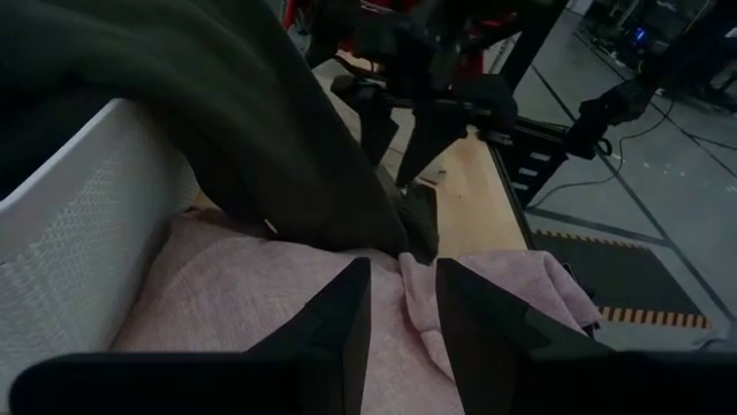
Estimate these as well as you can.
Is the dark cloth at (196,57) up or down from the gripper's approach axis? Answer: Up
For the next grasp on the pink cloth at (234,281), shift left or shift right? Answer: Left
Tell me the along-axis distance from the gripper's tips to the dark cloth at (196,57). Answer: 13.6 cm
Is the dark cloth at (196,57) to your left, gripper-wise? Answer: Yes
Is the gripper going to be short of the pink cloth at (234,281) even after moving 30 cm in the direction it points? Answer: No
